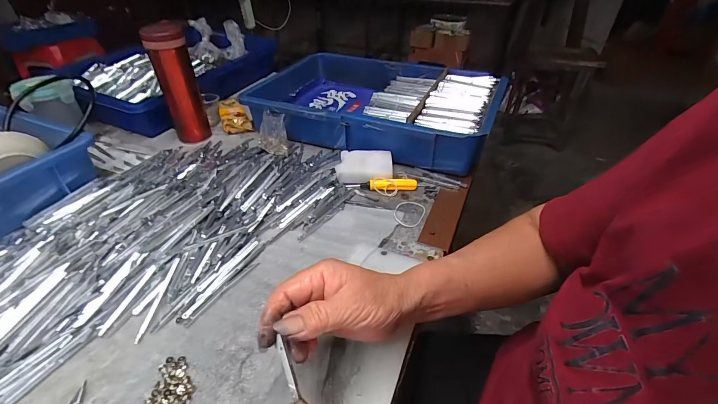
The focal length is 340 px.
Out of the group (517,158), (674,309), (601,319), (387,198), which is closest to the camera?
(674,309)

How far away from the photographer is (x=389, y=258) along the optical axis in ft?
1.29

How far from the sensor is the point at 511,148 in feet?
5.07

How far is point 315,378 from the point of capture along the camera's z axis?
0.944 feet

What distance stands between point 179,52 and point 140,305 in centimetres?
38.5

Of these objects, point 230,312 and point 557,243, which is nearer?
point 557,243

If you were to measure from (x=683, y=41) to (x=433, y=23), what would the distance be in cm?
117.4

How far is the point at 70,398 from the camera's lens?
0.928ft

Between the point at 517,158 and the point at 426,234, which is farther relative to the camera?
the point at 517,158

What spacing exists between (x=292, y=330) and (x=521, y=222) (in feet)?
0.83

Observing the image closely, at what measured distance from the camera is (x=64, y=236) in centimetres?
38.7

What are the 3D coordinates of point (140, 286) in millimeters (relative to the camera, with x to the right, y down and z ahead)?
(-231, 89, 357)

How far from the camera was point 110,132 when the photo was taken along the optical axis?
0.63 m

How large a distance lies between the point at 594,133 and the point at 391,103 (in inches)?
57.29

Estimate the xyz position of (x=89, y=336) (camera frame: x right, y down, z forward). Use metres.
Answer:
(-0.255, 0.127, 0.321)

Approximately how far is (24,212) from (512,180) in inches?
62.10

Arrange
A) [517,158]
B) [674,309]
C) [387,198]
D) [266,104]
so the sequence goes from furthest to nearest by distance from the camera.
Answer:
[517,158]
[266,104]
[387,198]
[674,309]

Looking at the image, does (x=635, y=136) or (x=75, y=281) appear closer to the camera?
(x=75, y=281)

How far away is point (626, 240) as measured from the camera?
215 millimetres

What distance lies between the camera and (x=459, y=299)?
30.0cm

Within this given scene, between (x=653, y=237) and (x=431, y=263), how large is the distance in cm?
14.9

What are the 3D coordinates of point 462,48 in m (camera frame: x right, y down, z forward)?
(0.468, -0.699, 1.540)

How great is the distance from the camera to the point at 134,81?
625mm
